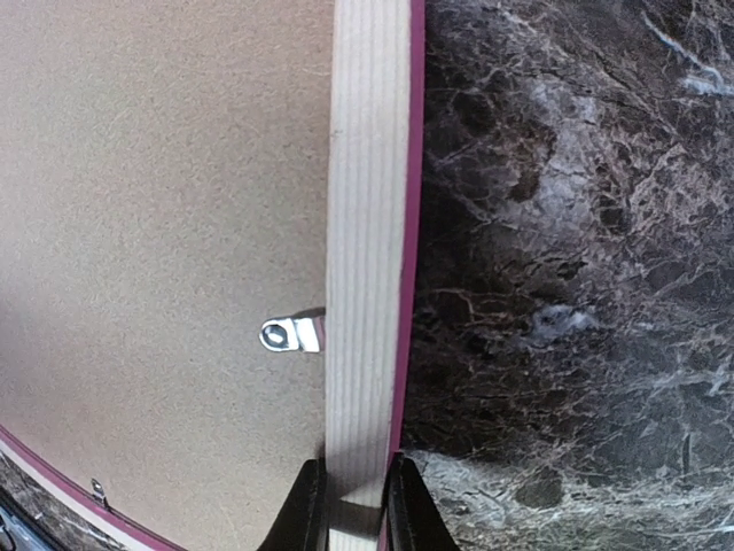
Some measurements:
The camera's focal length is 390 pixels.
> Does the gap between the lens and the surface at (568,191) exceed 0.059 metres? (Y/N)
Y
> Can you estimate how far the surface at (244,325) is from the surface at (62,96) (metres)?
about 0.115 metres
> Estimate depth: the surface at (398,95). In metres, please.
about 0.064 metres
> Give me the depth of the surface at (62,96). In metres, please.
about 0.109 metres
